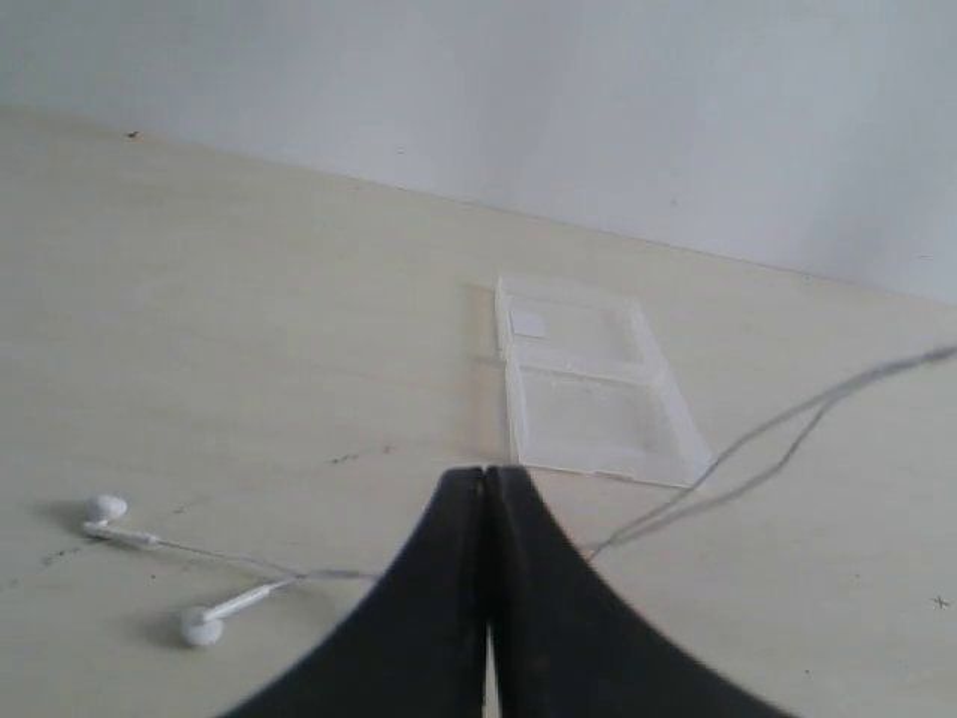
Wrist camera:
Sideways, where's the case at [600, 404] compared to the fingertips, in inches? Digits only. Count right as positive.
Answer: +3.0
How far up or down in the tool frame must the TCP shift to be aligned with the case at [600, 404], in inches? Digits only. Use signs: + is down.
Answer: +5.4
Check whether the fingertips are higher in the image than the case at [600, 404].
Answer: no
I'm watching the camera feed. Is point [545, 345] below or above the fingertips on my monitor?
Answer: above
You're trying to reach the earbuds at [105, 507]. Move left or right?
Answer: left
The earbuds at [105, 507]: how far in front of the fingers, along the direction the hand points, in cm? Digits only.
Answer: 17.3
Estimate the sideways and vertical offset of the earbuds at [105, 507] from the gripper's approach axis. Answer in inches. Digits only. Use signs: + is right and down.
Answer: (-6.4, +4.5)
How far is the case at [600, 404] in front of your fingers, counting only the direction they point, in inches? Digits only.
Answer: 12.5
